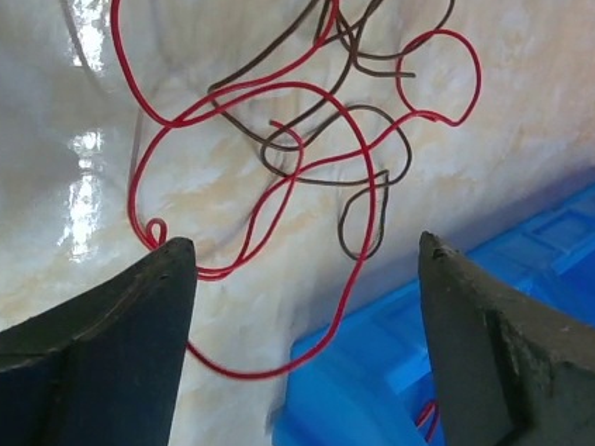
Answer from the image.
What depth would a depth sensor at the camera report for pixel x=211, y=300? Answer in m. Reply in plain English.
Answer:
The camera sees pixel x=211, y=300 at a depth of 0.220 meters.
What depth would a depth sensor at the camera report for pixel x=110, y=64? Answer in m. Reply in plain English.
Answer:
The camera sees pixel x=110, y=64 at a depth of 0.153 meters.
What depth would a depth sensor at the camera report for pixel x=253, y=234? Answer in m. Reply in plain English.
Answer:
The camera sees pixel x=253, y=234 at a depth of 0.222 meters.
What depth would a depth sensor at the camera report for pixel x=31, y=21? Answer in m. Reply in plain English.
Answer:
The camera sees pixel x=31, y=21 at a depth of 0.135 meters.
